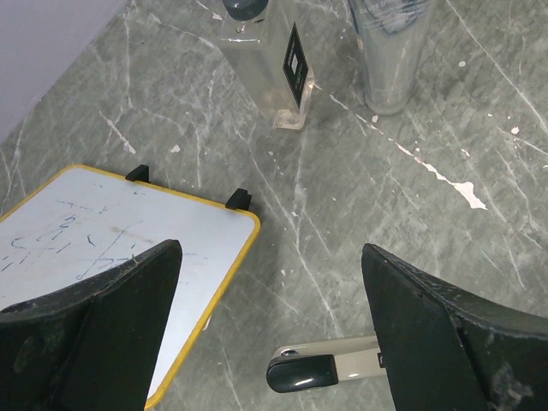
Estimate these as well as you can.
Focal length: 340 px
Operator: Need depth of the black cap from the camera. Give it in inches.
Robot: Estimated at 10.1 inches.
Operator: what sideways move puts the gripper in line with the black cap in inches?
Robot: That's 1.2 inches to the left.
